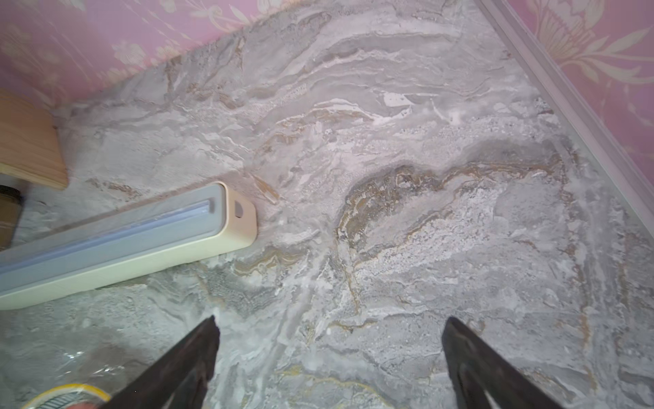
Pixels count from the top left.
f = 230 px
* **forward end effector travel left to the box at column 123, row 240:** 12 centimeters
* **lateral gap from the fingertips to the box at column 123, row 240:** 21 centimeters to the left
